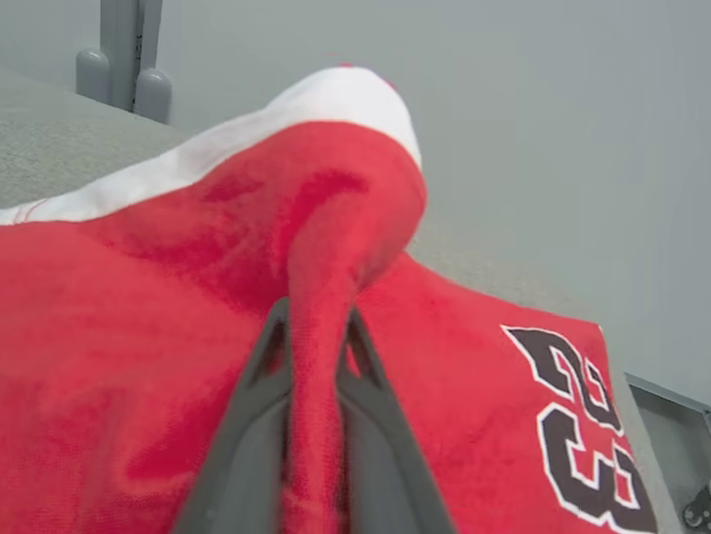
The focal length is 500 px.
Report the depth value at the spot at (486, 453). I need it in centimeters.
Its depth is about 17.7 centimeters.

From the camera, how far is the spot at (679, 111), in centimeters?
Estimated at 52.9 centimeters.

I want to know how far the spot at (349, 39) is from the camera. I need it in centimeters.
The depth is 51.1 centimeters.

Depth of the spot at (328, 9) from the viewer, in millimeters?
Roughly 493 millimeters.

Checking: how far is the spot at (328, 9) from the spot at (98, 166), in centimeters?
Just about 33.5 centimeters.

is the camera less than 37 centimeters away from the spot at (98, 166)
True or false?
True

